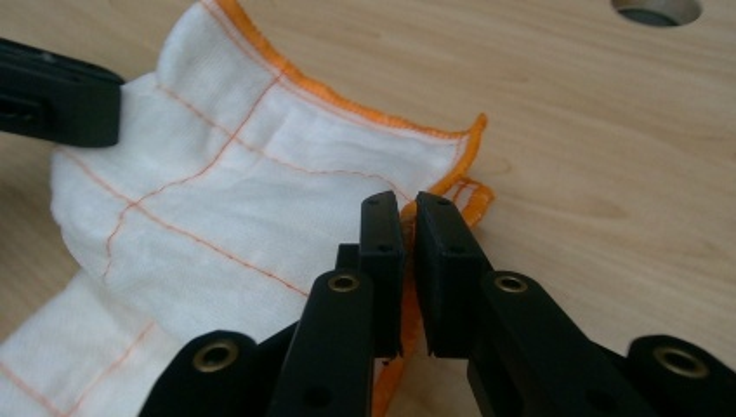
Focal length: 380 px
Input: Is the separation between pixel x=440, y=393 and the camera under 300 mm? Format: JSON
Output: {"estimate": true}
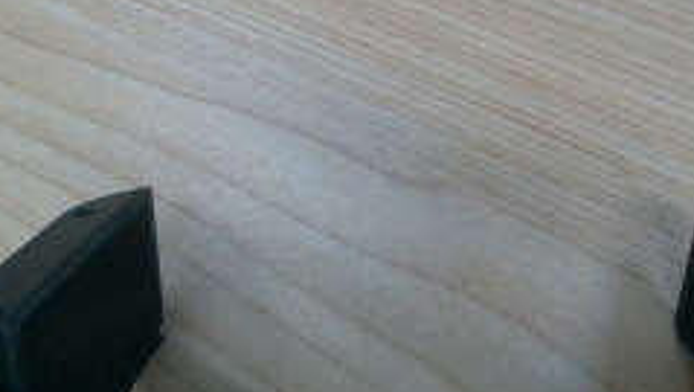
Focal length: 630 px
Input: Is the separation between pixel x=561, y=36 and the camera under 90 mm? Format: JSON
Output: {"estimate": false}
